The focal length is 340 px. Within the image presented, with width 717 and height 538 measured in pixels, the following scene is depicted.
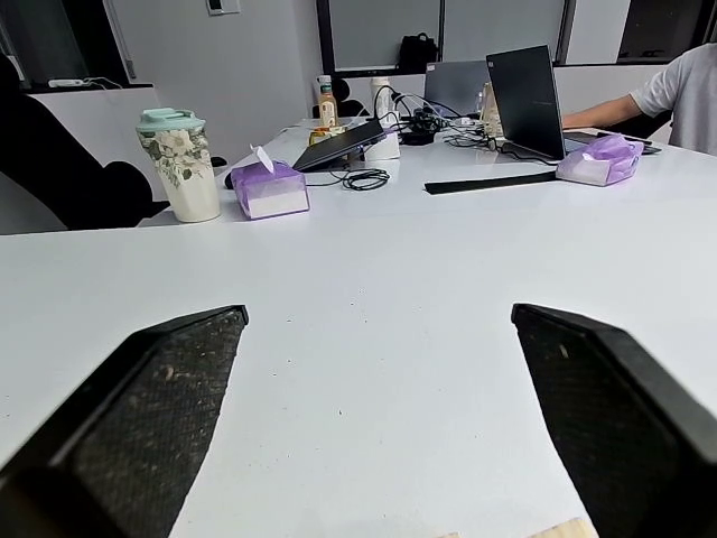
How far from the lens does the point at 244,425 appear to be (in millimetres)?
213

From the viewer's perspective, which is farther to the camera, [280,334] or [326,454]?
[280,334]

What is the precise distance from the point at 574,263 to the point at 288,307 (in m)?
0.31

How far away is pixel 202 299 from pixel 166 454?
0.32 metres

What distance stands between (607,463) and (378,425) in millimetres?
163

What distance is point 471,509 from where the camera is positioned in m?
0.17

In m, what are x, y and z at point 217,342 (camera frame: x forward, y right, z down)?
(0.084, -0.037, 0.013)

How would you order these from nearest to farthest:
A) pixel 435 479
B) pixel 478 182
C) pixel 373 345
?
pixel 435 479
pixel 373 345
pixel 478 182

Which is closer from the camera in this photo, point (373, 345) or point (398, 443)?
point (398, 443)

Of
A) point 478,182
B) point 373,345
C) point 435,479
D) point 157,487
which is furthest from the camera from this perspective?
point 478,182

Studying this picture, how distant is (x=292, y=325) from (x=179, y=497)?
0.781ft

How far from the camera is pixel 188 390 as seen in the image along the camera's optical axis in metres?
0.07

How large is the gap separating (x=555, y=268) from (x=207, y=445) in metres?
0.38

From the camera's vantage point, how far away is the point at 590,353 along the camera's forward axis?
6.4 cm

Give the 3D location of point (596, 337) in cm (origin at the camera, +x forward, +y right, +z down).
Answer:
(6.5, 4.4, 0.9)

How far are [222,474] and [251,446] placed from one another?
0.066 ft

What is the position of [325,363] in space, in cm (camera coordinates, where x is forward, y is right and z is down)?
(25.9, -3.2, 5.6)

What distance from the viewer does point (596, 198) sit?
21.30 inches

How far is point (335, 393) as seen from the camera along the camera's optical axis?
23.4 cm

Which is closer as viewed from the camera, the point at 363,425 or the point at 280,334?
the point at 363,425

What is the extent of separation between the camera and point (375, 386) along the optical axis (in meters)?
0.24

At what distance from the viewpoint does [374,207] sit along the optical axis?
1.853 ft

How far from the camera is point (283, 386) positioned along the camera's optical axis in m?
0.24
